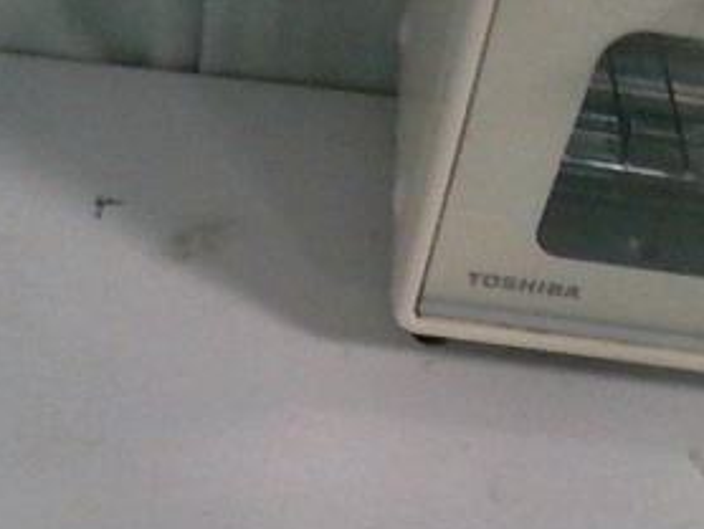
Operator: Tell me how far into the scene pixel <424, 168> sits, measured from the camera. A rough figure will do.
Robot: Around 35 cm.
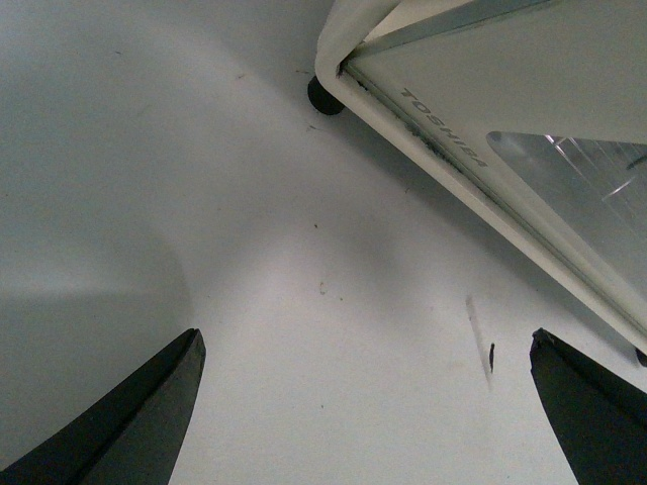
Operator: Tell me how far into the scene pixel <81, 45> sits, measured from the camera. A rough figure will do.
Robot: Around 12 cm.
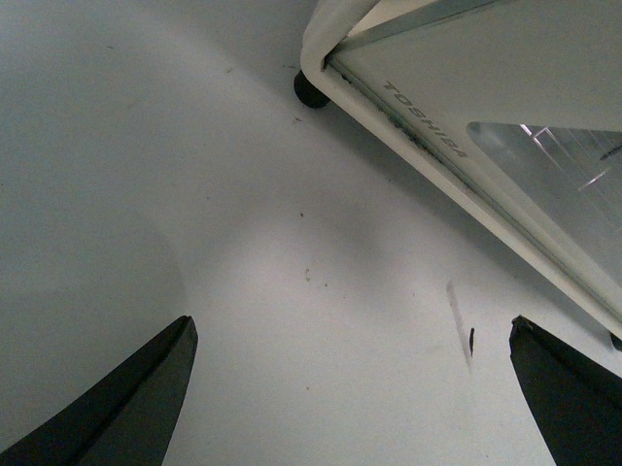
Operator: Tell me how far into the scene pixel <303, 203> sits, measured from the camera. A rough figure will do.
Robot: Around 15 cm.
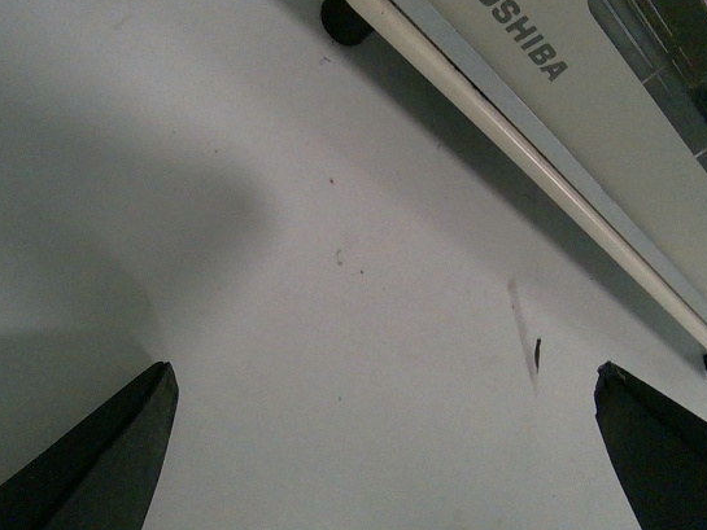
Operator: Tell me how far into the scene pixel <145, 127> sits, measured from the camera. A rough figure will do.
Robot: Around 12 cm.
